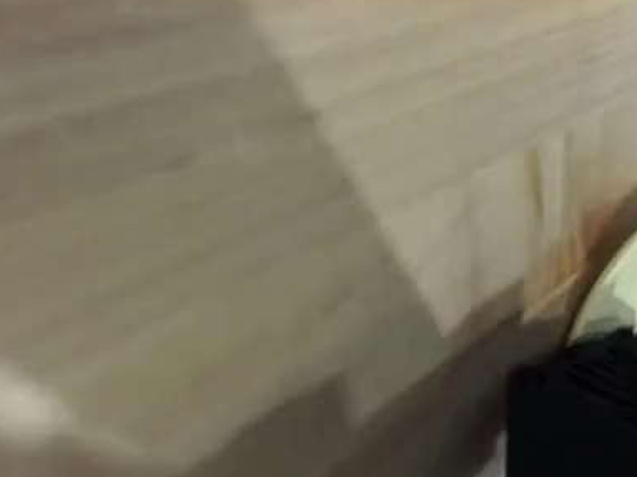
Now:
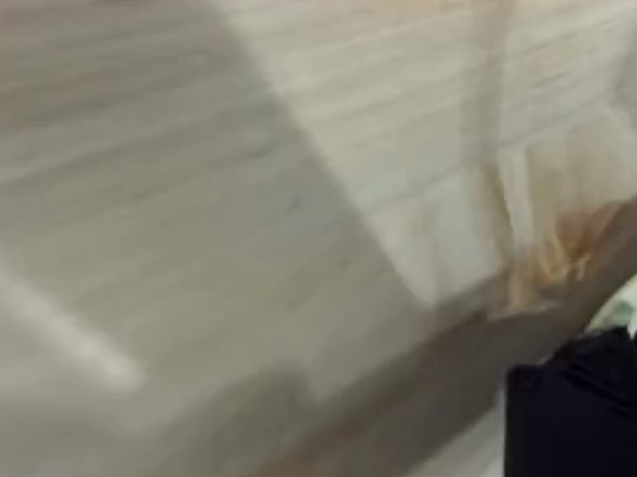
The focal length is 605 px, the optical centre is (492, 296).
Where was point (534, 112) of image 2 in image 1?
[577, 93]
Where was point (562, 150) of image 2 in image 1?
[596, 137]
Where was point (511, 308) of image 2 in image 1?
[534, 311]
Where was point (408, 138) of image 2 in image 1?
[460, 113]
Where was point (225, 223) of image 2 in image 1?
[260, 206]
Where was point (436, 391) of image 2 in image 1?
[456, 403]
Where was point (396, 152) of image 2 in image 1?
[447, 128]
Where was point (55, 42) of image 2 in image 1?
out of view
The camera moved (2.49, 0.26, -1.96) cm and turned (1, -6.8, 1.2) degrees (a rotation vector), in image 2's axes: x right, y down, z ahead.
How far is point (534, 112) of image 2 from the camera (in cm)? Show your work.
Match in image 1: (577, 93)
Lens distortion: small
Without the rotation = (577, 93) rotated by (-1, 6.8, -1.2) degrees = (647, 98)
Shift in x = 647 - 534 = 113 px
Pixels from centre = 647 - 492 = 155 px
Depth = (focal length * move right - pixels from centre * move ahead) / shift = (605 * 2.49 - 155 * (-1.96)) / 113 = (1506.45 - (-303.8)) / 113 = 1810.25 / 113 = 16.0 cm
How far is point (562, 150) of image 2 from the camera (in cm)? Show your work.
Match in image 1: (596, 137)
Lens distortion: small
Without the rotation = (596, 137) rotated by (-1, 6.8, -1.2) degrees = (668, 141)
Shift in x = 668 - 562 = 106 px
Pixels from centre = 668 - 492 = 176 px
Depth = (focal length * move right - pixels from centre * move ahead) / shift = (605 * 2.49 - 176 * (-1.96)) / 106 = (1506.45 - (-344.96)) / 106 = 1851.41 / 106 = 17.5 cm
